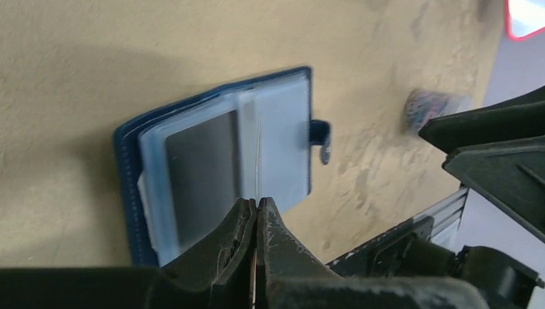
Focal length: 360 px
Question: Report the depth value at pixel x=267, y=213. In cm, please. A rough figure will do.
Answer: 12 centimeters.

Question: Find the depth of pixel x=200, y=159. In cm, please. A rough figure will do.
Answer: 19 centimeters.

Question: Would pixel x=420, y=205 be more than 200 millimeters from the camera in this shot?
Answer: Yes.

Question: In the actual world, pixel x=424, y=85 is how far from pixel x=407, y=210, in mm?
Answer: 182 millimeters.

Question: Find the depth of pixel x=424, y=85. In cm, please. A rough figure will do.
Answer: 42 centimeters.

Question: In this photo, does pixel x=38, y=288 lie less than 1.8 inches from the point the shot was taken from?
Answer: Yes.

